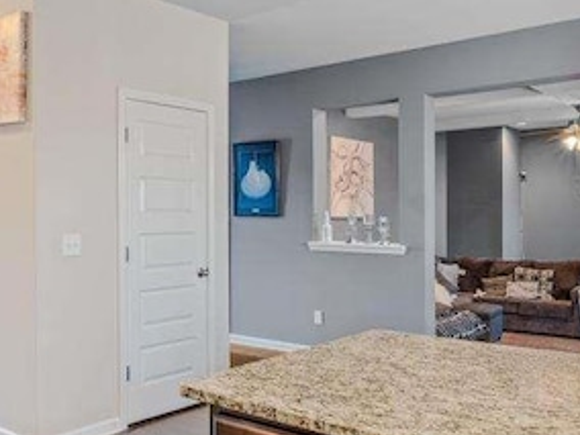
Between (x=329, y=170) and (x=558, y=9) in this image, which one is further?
(x=329, y=170)

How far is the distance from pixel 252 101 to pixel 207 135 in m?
2.33

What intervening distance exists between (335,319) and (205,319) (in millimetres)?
1860

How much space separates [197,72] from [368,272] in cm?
239

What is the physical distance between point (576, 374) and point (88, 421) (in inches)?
114

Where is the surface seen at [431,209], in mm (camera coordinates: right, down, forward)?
(1154, -62, 5651)

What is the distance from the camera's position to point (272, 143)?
658 centimetres

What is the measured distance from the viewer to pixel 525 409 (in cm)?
141

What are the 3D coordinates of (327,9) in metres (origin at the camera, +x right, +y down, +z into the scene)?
(0.24, -1.39, 4.58)

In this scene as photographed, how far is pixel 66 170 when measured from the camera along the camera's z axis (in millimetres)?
3678

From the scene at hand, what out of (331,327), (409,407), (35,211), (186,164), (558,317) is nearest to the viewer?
(409,407)

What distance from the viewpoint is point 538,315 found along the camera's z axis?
7.68m

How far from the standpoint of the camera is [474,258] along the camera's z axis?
9448mm

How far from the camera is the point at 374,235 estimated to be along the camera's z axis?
22.8 feet

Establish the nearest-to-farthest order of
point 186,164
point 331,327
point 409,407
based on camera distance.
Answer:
point 409,407 < point 186,164 < point 331,327

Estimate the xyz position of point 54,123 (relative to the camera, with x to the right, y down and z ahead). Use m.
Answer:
(-1.29, -0.51, 3.61)

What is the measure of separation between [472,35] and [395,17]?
828mm

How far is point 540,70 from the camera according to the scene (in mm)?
5081

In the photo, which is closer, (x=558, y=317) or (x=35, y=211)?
(x=35, y=211)

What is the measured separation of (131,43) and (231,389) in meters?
3.05

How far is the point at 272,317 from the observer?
6564 millimetres

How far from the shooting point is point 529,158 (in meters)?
10.9

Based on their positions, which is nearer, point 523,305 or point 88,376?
point 88,376
